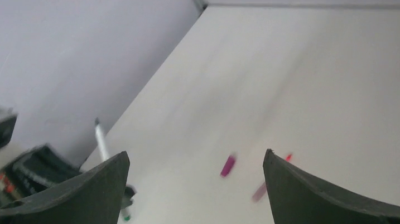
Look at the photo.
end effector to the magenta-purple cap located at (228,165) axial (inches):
6.1
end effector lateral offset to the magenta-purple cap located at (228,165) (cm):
right: 5.9
